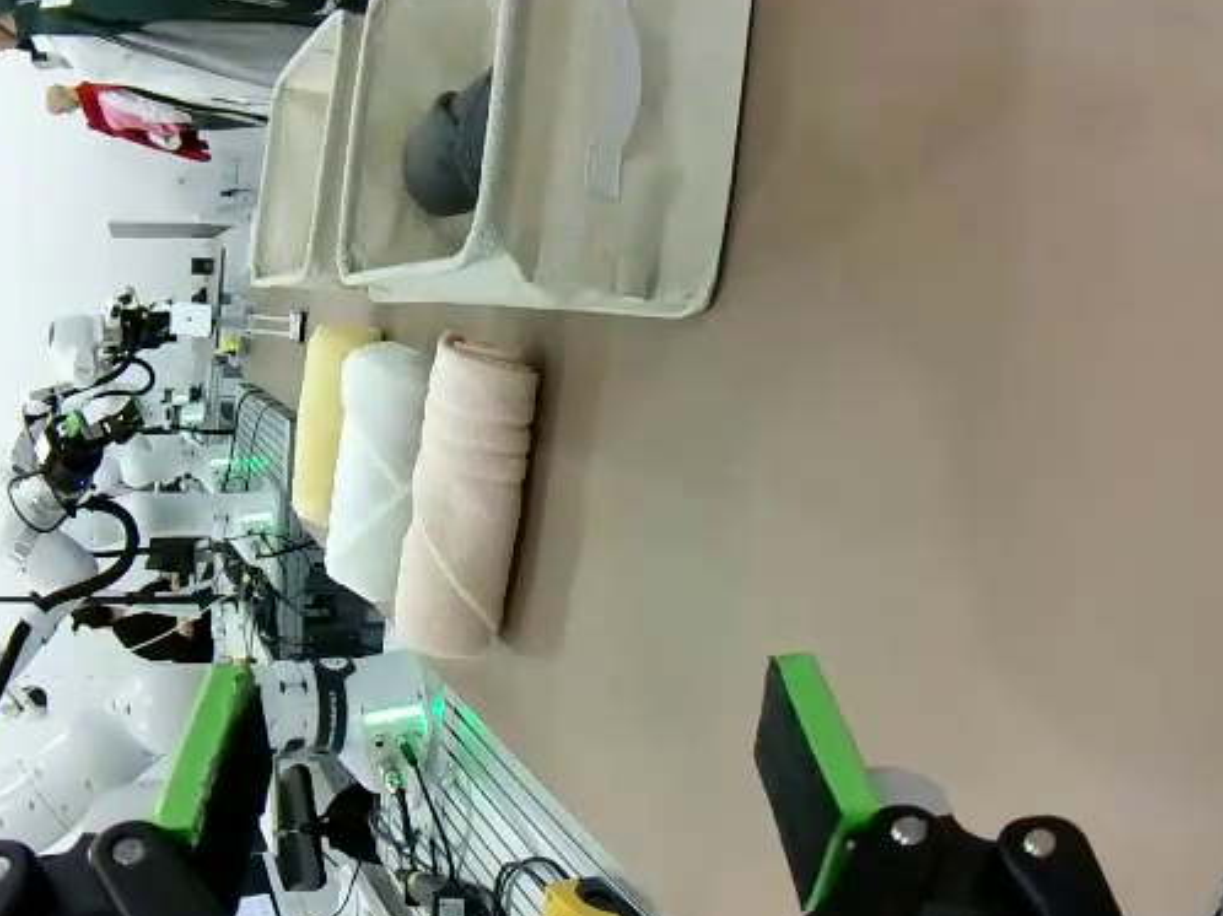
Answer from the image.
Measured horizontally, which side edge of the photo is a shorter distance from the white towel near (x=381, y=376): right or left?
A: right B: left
B

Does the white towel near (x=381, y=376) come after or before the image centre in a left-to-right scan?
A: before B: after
A

